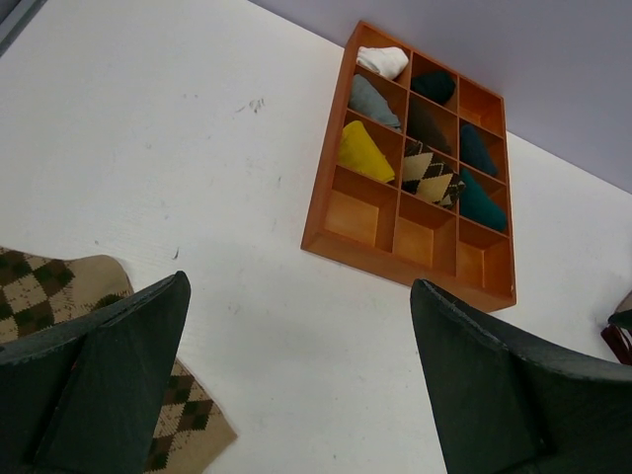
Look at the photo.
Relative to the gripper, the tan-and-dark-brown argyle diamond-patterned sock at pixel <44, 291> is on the left.
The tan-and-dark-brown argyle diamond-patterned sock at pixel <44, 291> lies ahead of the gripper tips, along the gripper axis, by 80 mm.
